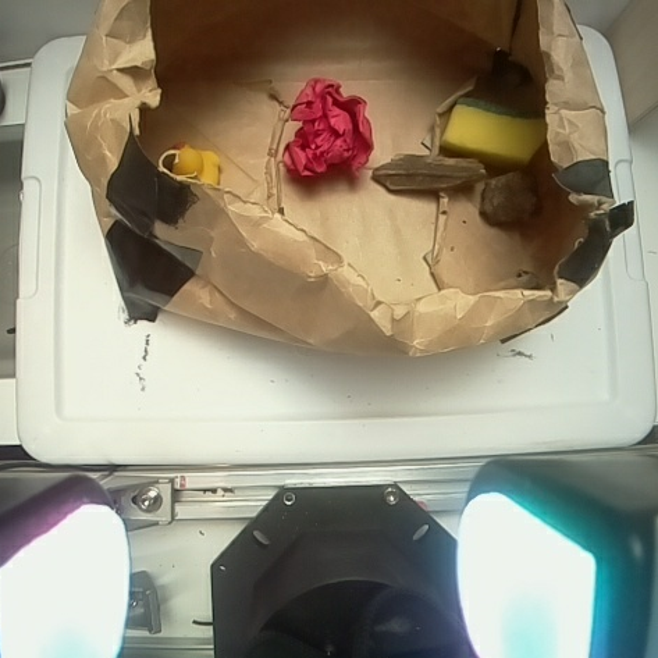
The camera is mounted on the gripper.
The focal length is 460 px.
[request] For a 20 mm opening, is the red wad narrow enough?
a. No
b. Yes
[reply] a
[request] Work out how far the sponge is from the camera's viewpoint.
a. 147 mm
b. 266 mm
[reply] b
